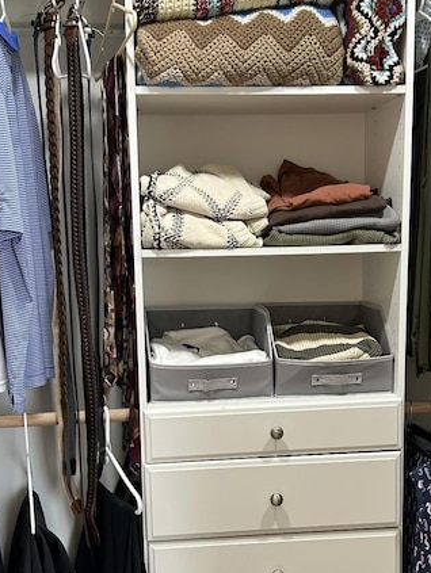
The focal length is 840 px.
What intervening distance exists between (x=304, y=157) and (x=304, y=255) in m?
0.27

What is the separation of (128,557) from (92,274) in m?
0.70

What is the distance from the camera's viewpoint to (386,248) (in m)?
1.98

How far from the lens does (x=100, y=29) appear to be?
7.31ft

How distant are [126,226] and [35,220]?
0.78 feet

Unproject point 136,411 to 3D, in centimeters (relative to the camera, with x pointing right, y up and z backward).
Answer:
(-19, -30, -199)

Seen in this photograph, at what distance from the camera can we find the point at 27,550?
1952 millimetres

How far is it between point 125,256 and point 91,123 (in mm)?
418

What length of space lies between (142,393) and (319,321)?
1.86 feet

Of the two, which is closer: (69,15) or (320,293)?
(69,15)

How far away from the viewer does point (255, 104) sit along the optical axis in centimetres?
211

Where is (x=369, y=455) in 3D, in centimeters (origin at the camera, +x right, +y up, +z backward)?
(37, -41, -199)

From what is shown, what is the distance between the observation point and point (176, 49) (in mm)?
1862

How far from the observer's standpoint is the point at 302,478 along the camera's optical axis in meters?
1.97

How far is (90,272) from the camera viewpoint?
2.18m

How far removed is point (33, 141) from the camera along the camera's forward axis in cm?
185

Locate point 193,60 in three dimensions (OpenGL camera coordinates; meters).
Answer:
(-0.05, 0.48, -1.87)

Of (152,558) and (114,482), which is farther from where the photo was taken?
(114,482)

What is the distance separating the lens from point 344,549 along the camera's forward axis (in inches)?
78.6

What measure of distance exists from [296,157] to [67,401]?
896mm
